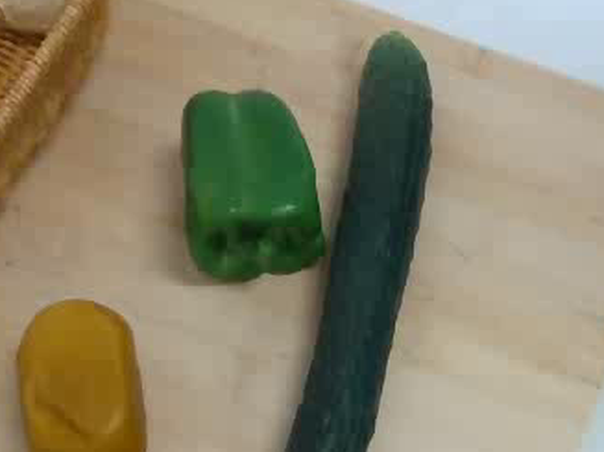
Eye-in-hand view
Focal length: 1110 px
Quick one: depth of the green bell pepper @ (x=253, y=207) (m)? The green bell pepper @ (x=253, y=207) sits about 0.499 metres away.
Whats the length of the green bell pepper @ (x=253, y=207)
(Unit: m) 0.085 metres or so.
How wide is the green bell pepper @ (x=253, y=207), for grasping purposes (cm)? I'd estimate 5.8 centimetres.
